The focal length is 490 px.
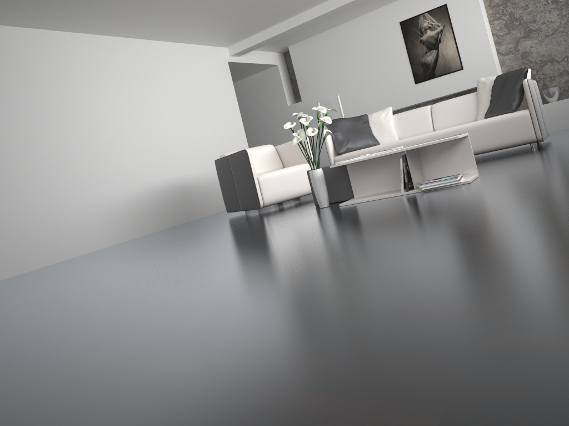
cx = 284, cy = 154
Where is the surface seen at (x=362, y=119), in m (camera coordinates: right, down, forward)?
(0.94, -0.43, 5.96)

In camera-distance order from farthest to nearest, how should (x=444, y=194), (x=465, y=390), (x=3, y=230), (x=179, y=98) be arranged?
(x=179, y=98) → (x=3, y=230) → (x=444, y=194) → (x=465, y=390)

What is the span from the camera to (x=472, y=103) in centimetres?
543

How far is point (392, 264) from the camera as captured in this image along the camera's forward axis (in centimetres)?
155

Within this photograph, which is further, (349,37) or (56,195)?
(349,37)

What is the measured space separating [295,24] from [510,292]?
6.47 m

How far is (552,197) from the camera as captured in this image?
2016 millimetres

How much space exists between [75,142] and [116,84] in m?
0.98

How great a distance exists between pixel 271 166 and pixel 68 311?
3559 mm

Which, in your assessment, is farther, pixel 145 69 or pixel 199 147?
pixel 199 147

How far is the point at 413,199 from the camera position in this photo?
305cm

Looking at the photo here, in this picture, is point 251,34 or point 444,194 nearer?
point 444,194

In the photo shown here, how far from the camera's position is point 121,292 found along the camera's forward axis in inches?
89.4

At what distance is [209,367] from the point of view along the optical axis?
105 cm

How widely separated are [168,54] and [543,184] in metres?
5.51

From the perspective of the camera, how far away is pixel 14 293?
127 inches

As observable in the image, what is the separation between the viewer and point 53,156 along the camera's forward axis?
516 centimetres

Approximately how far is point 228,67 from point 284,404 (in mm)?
7282

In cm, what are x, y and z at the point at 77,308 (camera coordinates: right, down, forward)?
(-90, 67, 212)

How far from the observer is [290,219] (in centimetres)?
364

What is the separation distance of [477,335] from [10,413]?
99 cm

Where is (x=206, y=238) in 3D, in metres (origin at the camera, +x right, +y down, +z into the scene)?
(-0.60, 0.64, 3.73)

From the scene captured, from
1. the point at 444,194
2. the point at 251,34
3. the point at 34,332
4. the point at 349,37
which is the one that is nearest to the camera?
the point at 34,332
